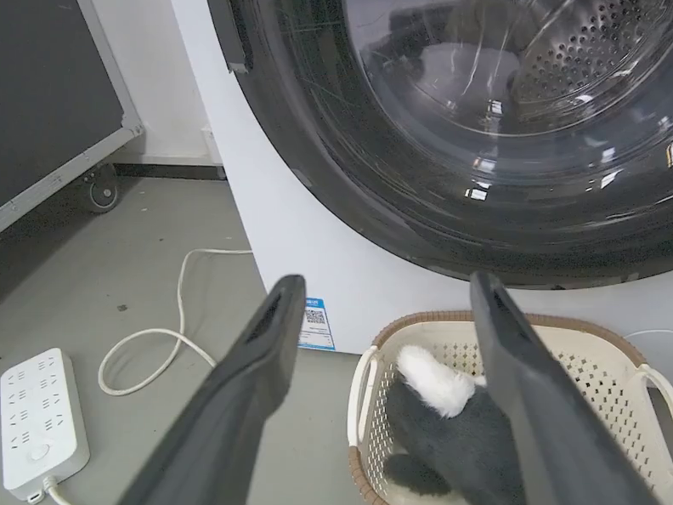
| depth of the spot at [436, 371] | 17 inches |
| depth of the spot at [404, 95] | 15 inches |
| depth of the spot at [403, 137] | 15 inches |
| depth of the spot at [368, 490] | 13 inches |
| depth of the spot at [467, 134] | 15 inches |
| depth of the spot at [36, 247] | 42 inches |
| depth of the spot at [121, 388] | 27 inches |
